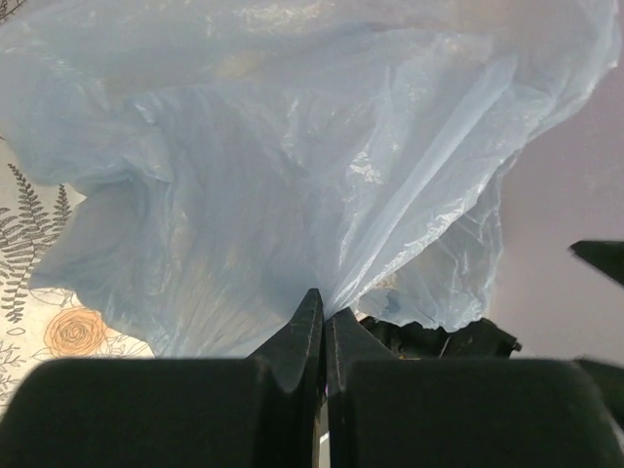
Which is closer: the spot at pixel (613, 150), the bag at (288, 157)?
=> the bag at (288, 157)
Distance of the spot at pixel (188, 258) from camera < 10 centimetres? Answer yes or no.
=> no
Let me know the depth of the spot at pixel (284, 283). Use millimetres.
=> 152 millimetres
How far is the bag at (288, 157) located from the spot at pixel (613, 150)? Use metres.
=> 0.67 metres
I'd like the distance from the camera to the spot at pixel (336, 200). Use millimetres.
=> 147 millimetres
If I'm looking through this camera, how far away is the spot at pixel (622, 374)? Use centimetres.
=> 21 centimetres
